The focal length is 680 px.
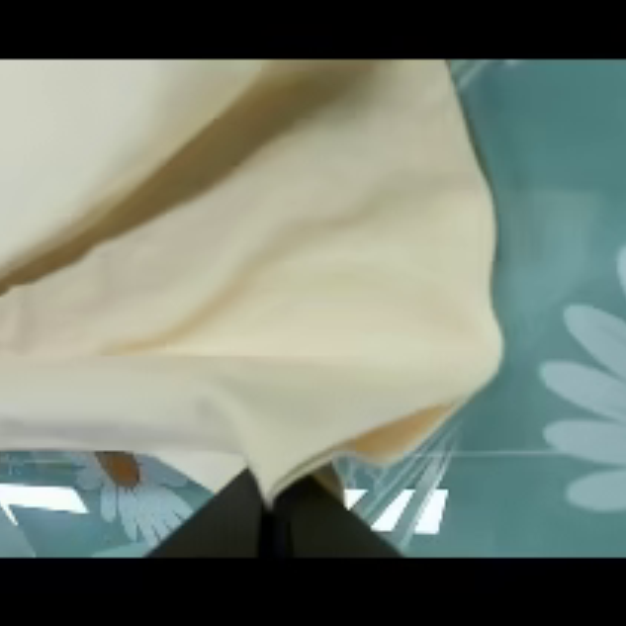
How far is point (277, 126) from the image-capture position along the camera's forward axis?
0.236m

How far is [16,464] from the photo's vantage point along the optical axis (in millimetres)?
455

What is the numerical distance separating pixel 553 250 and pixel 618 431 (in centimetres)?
6.1

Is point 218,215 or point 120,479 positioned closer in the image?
point 218,215

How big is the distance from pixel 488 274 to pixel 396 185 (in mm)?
41

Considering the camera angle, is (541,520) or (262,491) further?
(541,520)

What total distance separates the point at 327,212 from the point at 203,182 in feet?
0.182

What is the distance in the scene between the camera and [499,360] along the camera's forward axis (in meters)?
0.231

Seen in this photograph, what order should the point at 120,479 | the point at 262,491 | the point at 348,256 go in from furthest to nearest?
the point at 120,479 > the point at 348,256 > the point at 262,491

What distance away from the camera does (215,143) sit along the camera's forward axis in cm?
25.0

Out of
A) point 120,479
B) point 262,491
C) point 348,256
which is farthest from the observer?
point 120,479

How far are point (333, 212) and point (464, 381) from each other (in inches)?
2.91

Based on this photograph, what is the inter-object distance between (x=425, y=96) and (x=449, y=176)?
0.081ft

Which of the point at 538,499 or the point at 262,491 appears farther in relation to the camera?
the point at 538,499

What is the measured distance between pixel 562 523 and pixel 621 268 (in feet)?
0.324

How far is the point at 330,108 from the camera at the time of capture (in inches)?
8.81

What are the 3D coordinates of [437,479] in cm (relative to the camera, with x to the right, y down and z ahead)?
(4.9, 6.6, 27.0)

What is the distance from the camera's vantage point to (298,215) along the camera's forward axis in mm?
245

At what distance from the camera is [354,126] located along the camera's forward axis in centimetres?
22.3

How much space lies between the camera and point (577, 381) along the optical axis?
220 millimetres

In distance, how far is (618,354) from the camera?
20.9 centimetres

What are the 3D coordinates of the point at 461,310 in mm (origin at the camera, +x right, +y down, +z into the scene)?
(49, -1, 229)

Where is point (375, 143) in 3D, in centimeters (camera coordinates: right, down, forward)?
(2.0, -5.4, 22.2)
